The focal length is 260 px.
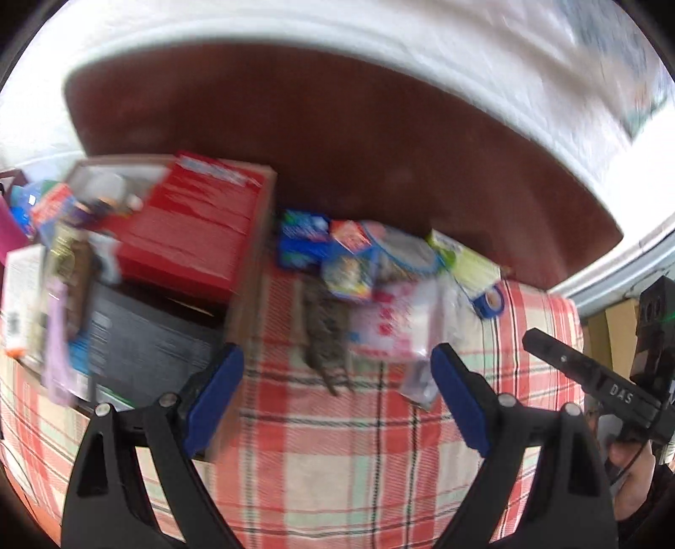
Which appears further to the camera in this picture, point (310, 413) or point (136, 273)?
point (310, 413)

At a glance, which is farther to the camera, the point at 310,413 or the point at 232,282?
the point at 310,413

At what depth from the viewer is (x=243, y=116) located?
0.17 meters

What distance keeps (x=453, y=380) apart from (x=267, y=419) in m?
0.24

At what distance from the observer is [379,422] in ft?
0.92

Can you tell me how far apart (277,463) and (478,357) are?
31.7 cm

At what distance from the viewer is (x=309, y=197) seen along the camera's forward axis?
0.26m

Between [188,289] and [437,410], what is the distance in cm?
32.5

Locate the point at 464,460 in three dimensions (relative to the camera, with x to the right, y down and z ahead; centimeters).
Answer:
(18.3, 26.2, 27.4)

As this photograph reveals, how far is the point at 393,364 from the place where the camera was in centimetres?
31.4

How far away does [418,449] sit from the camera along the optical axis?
0.27 meters

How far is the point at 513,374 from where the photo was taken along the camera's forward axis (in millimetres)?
347

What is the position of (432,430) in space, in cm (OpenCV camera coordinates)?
(12.6, 20.0, 28.7)

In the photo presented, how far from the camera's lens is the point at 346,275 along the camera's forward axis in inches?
10.71

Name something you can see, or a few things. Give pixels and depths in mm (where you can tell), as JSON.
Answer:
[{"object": "red carton", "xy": [194, 236]}, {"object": "dark wooden headboard", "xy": [337, 148], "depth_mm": 202}, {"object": "black carton", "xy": [143, 338]}, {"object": "blue tape roll", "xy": [491, 300]}, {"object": "purple key tag", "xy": [55, 338]}, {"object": "cardboard box", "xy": [249, 295]}]

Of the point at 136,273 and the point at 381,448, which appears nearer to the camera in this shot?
the point at 136,273

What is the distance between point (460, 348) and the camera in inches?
13.57

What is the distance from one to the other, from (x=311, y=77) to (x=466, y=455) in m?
0.47
